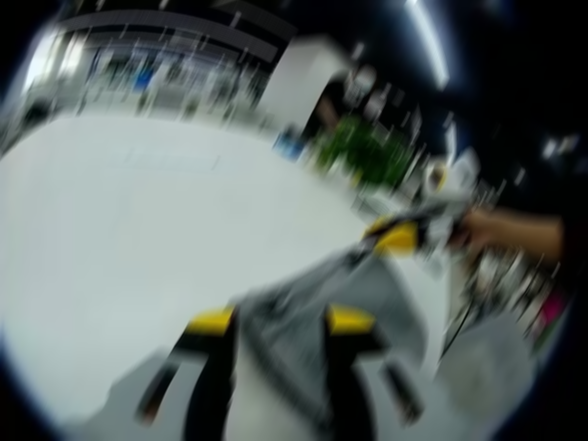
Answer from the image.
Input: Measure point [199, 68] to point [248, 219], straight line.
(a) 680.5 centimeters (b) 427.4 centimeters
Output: (a) 680.5 centimeters
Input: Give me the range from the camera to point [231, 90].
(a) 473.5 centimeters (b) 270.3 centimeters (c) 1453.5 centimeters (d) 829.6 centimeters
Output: (b) 270.3 centimeters
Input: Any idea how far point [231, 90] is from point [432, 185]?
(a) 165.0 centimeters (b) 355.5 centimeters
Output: (b) 355.5 centimeters
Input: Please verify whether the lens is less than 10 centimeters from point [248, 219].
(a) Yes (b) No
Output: (b) No
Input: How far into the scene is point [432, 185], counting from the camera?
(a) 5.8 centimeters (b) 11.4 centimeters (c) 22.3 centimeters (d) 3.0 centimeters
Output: (c) 22.3 centimeters
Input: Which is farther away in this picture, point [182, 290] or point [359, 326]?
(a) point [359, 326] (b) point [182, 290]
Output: (b) point [182, 290]
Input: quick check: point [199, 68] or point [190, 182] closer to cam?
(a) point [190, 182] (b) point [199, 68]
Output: (a) point [190, 182]
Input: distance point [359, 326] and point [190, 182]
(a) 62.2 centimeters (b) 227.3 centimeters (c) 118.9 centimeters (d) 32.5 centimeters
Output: (d) 32.5 centimeters
